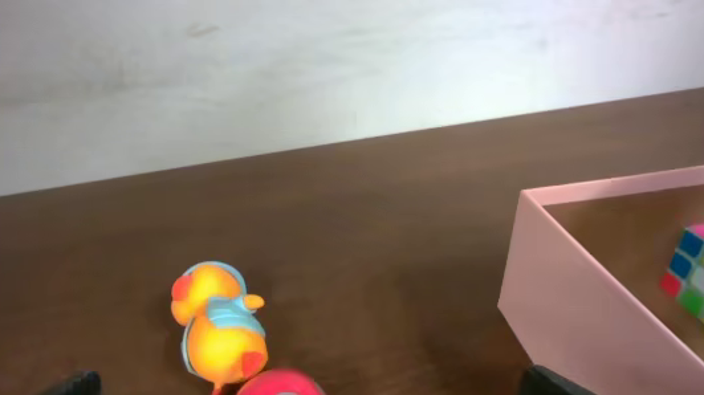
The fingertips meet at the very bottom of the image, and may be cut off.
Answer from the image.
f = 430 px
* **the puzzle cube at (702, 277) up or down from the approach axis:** Down.
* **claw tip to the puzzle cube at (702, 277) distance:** 13 in.
